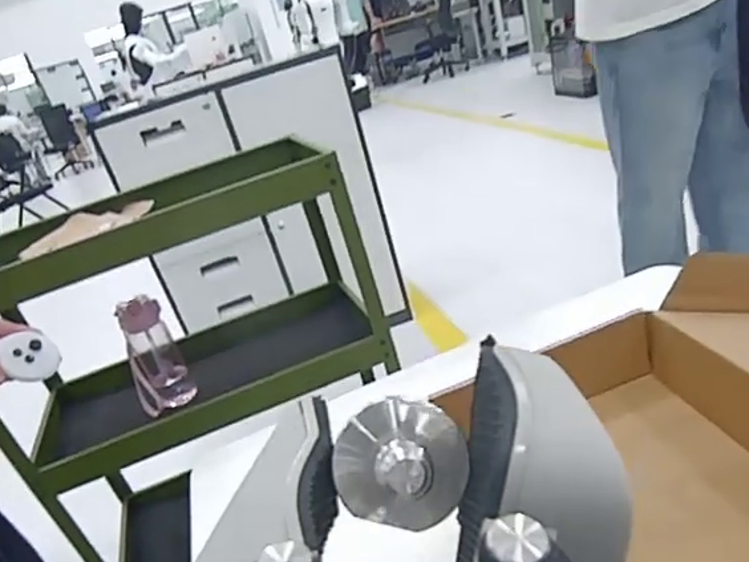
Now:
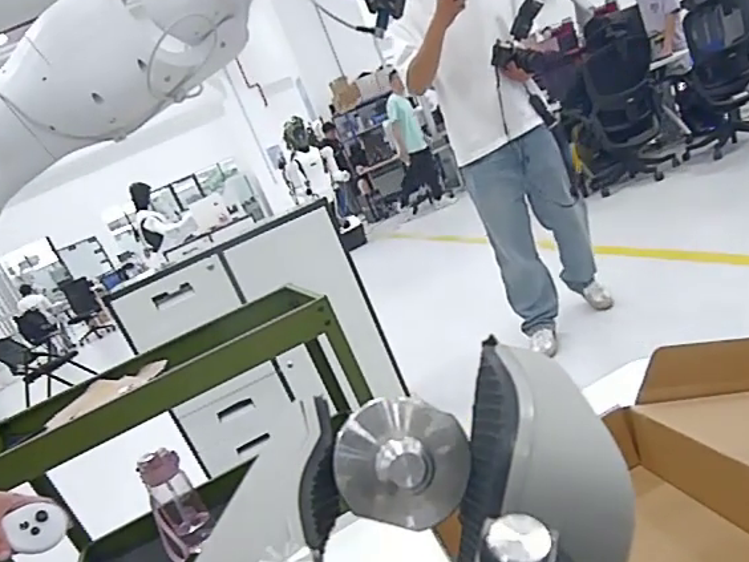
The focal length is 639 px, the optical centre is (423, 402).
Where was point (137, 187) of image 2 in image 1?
[128, 9]
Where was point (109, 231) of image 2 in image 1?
[93, 57]
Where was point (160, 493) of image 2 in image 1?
[137, 341]
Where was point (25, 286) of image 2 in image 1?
out of view
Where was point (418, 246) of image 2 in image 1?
[428, 119]
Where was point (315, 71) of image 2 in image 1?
out of view
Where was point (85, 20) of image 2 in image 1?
out of view
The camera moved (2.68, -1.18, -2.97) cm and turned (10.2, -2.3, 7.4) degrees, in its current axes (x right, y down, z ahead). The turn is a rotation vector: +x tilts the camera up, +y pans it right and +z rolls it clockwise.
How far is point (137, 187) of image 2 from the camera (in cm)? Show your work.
Match in image 1: (128, 9)
Lens distortion: too large to triangulate
Depth ≈ 576.8 cm
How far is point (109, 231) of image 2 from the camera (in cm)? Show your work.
Match in image 1: (93, 57)
Lens distortion: too large to triangulate
Depth ≈ 581.6 cm
